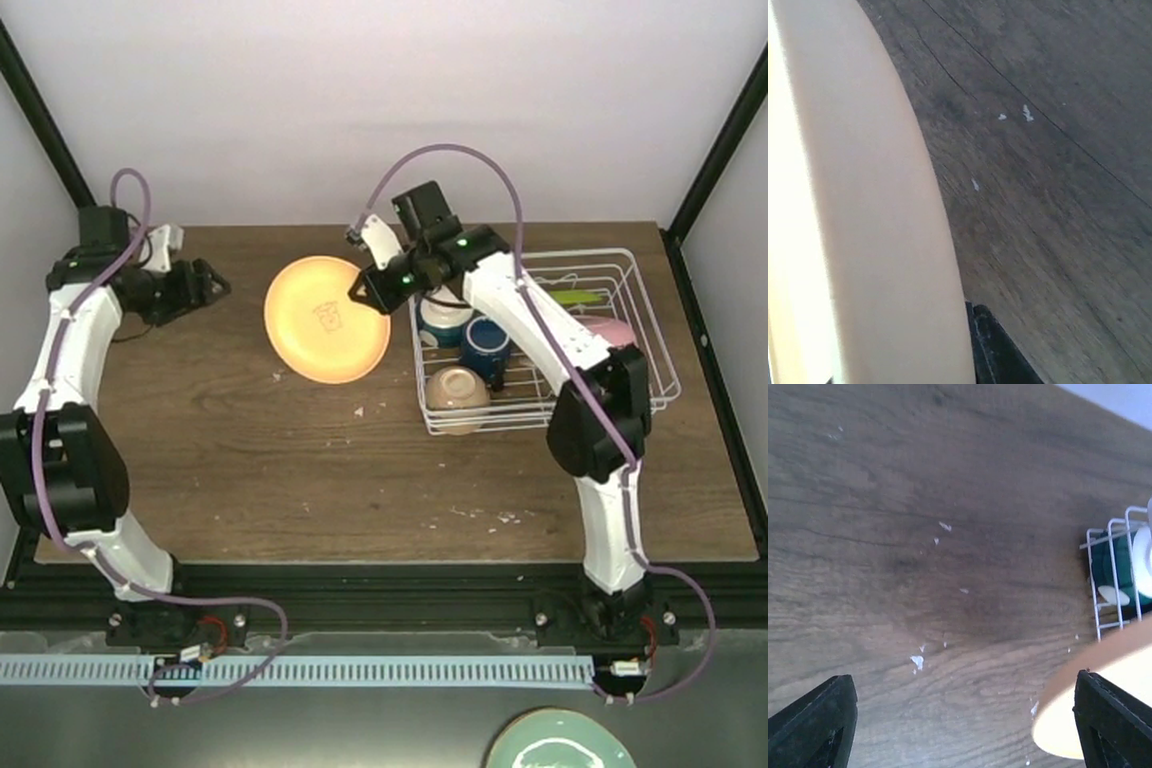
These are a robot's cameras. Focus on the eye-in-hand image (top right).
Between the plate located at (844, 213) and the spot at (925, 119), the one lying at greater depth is the spot at (925, 119).
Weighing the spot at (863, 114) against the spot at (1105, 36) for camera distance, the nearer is the spot at (863, 114).
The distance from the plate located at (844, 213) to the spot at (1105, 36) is 34.0 cm.
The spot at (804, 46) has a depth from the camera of 6.3 cm.
